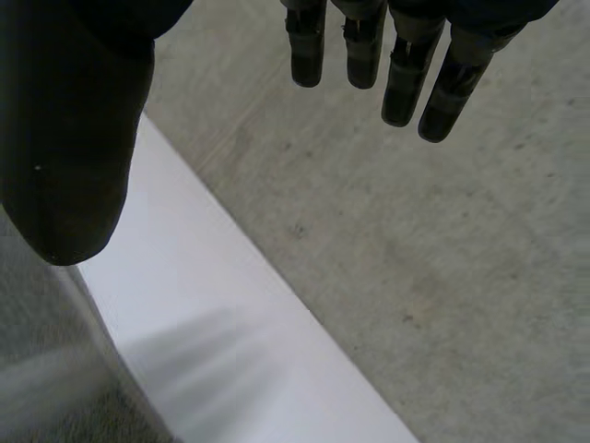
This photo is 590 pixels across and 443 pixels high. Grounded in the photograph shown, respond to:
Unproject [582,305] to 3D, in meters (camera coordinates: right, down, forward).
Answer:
(0.354, 0.106, 0.438)

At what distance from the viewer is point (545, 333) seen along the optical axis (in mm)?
451

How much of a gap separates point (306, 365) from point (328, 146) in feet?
1.032

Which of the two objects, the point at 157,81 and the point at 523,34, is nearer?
the point at 523,34

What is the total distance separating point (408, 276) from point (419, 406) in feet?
0.597

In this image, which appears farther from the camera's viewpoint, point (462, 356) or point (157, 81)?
point (157, 81)

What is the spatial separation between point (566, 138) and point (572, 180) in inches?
2.05

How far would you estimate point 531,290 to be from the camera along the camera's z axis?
457 millimetres

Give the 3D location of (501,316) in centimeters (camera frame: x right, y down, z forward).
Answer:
(27.2, 12.7, 46.9)

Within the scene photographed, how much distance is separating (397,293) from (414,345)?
7.6 centimetres

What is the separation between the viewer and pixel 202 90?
640 mm

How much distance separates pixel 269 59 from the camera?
59.4cm

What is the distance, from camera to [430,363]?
500mm

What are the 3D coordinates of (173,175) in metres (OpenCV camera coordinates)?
(-0.186, -0.067, 0.573)

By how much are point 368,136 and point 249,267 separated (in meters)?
0.260

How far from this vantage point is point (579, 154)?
0.441 metres

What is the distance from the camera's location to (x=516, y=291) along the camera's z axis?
18.23 inches

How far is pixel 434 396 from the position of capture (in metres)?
0.498

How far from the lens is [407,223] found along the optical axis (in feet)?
1.683

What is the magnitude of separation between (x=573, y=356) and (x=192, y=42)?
744mm
